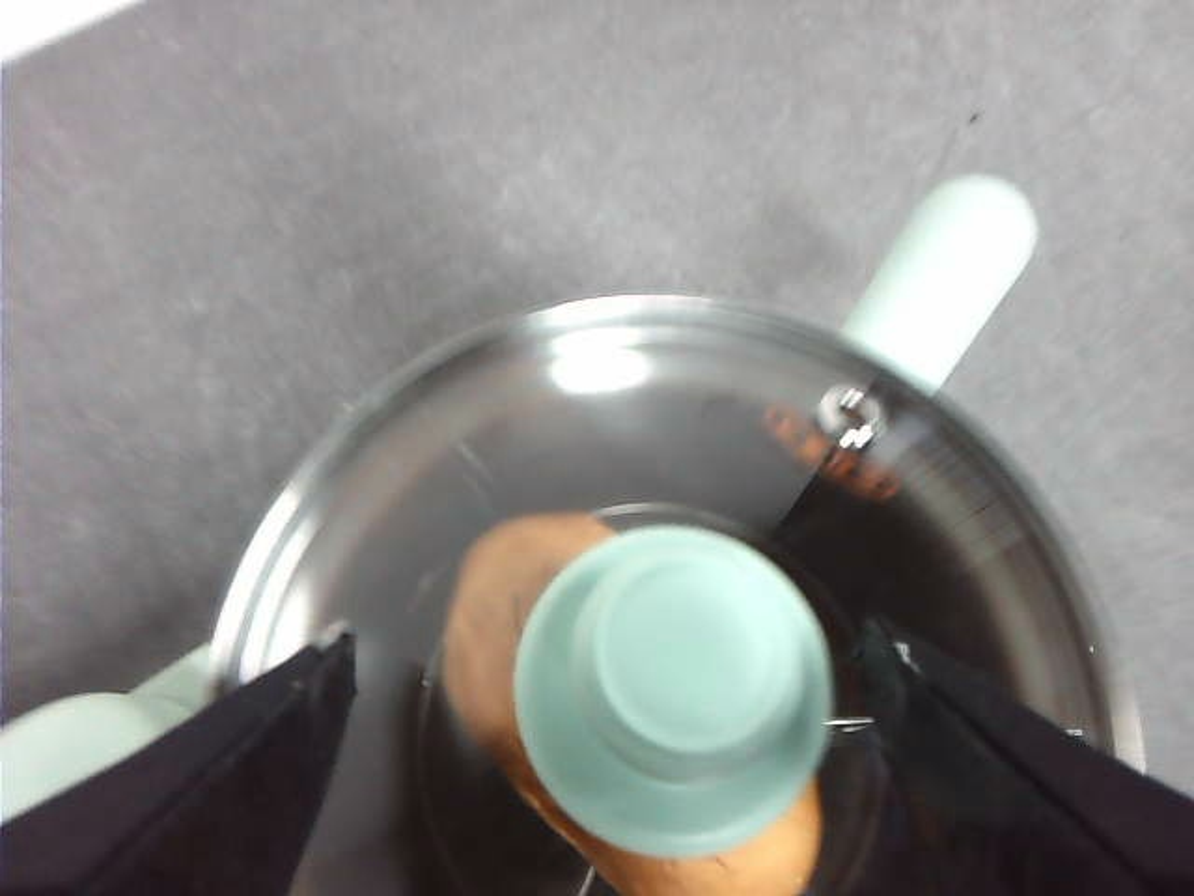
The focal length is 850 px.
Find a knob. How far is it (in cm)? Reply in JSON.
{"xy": [672, 684], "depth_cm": 11.2}
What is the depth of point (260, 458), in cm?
32.0
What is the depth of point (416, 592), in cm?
17.1
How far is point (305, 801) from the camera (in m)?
0.107
